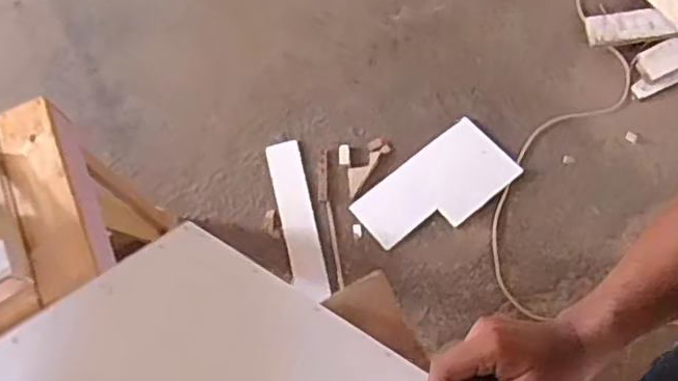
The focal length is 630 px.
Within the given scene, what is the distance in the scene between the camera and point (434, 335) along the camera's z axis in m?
1.430

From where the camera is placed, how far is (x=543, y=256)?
1.445 meters

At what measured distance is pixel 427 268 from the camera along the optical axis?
149.8cm

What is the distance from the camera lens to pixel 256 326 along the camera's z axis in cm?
58.6

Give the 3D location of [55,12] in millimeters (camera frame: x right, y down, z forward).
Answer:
(-840, -538, 2066)

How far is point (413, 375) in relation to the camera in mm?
553

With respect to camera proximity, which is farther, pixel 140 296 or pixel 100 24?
pixel 100 24

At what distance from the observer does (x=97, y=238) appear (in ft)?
3.770

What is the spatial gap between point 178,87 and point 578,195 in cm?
108.9

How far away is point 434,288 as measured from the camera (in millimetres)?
1468

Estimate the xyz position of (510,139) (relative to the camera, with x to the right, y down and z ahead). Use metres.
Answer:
(0.444, -0.131, 1.583)

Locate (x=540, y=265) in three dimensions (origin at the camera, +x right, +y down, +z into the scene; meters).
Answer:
(0.477, 0.178, 1.441)

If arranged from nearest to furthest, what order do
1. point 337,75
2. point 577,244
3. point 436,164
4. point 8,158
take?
point 8,158 < point 577,244 < point 436,164 < point 337,75

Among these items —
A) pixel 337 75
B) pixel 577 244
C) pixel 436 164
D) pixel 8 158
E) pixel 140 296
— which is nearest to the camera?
pixel 140 296

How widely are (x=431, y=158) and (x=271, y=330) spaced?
1.105 metres

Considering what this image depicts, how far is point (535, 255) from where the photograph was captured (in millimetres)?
1451

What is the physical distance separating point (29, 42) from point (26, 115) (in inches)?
37.72

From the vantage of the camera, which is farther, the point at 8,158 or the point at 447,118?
the point at 447,118

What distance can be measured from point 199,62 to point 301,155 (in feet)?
1.359

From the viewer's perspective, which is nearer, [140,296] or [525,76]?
[140,296]

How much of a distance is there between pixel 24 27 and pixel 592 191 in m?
1.721

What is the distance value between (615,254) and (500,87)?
53.0 cm

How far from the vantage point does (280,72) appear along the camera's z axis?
189.9 cm
